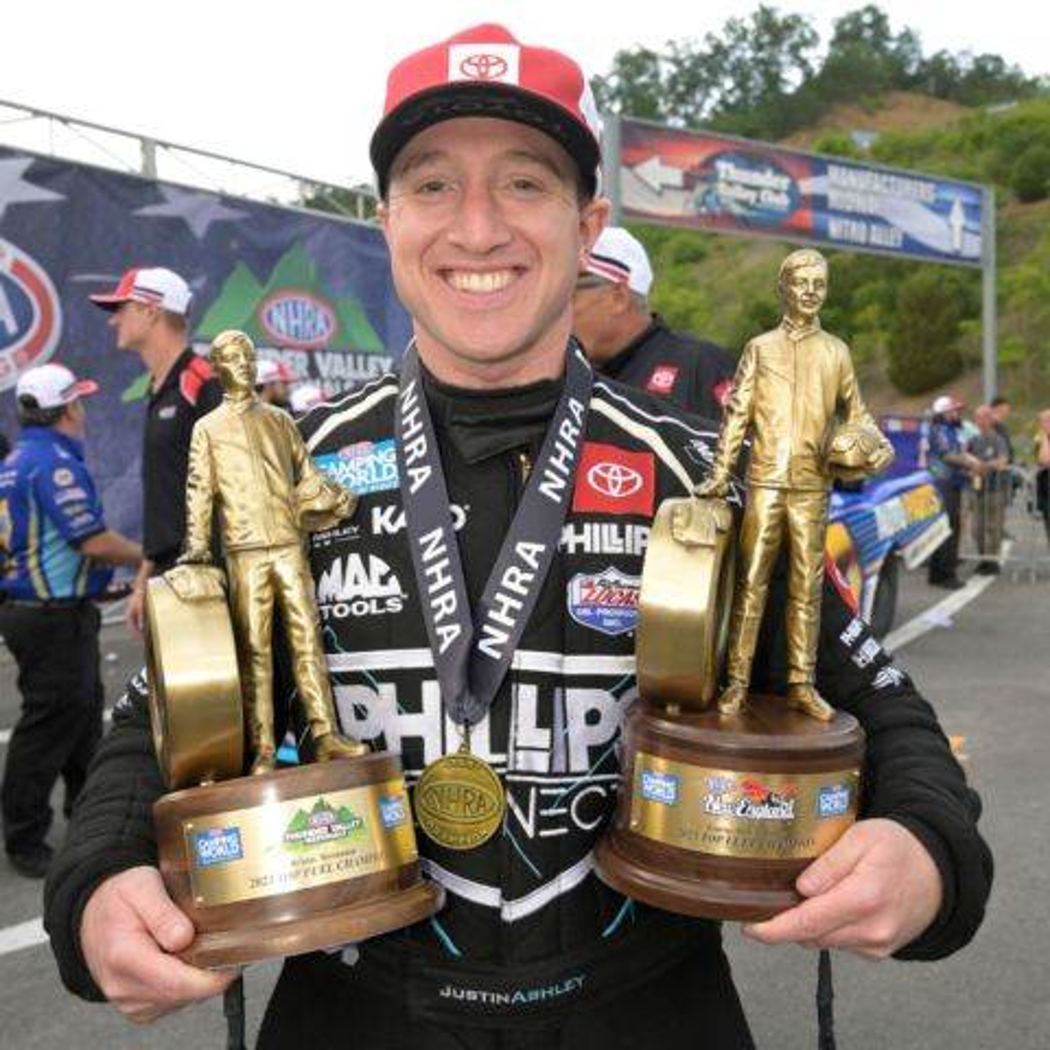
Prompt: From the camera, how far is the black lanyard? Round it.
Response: approx. 1.3 m

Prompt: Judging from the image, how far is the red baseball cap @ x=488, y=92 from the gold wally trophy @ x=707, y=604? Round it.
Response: approx. 0.4 m

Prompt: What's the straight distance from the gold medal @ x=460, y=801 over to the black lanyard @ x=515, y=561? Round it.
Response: approx. 0.2 m

